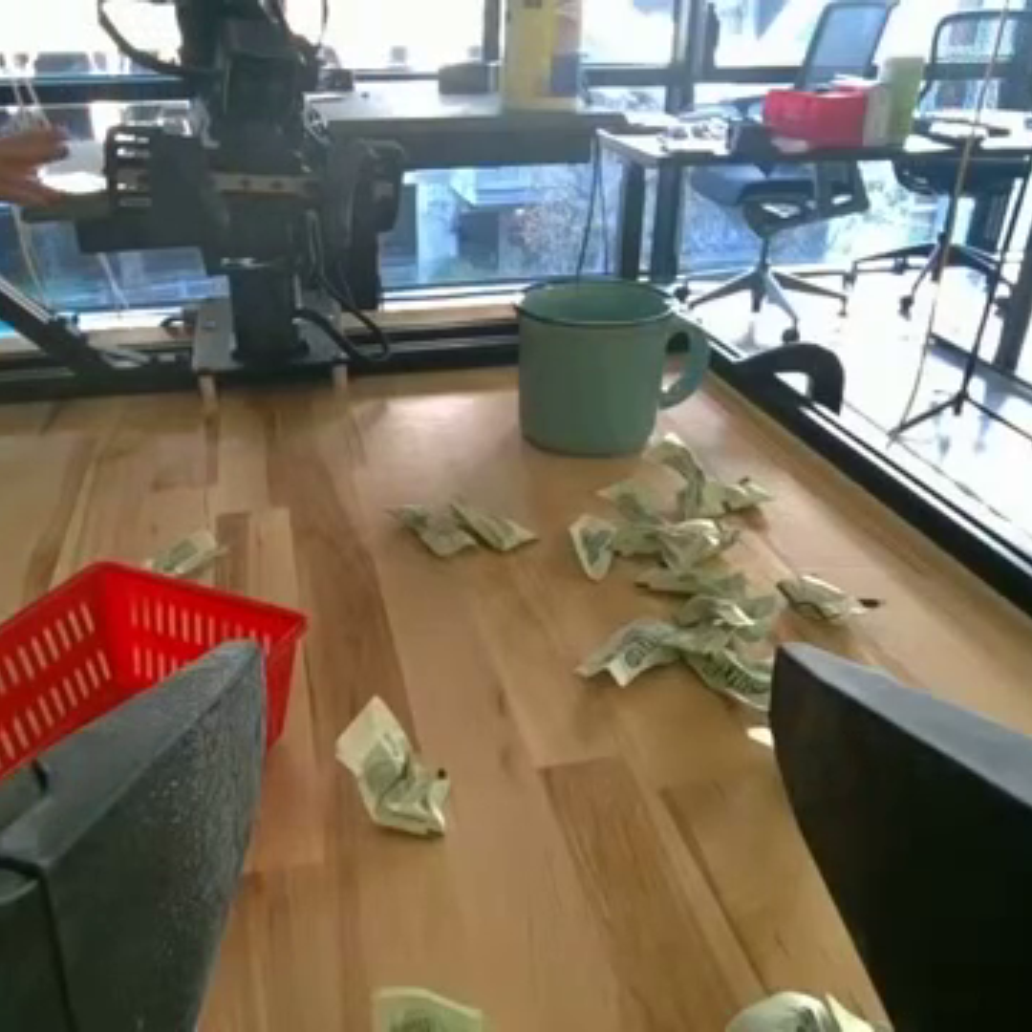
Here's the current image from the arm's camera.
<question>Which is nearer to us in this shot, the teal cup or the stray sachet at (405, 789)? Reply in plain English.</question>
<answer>The stray sachet sits closer.</answer>
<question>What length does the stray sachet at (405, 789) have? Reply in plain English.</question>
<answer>I'd say 5.4 cm.</answer>
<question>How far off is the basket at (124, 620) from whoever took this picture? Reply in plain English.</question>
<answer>41.8 cm from the camera.</answer>
